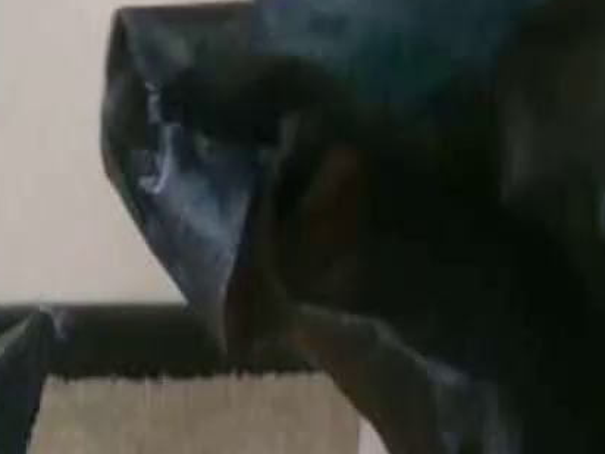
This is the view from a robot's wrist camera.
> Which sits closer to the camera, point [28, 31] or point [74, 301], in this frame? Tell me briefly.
Between point [28, 31] and point [74, 301], the lens is nearest to point [28, 31].
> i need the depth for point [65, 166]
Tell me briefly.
Measured from the camera, point [65, 166] is 51.9 cm away.
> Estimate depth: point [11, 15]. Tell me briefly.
From the viewpoint of this photo, point [11, 15] is 46.7 cm away.
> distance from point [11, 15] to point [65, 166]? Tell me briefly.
Taking depth into account, point [11, 15] and point [65, 166] are 9.0 cm apart.
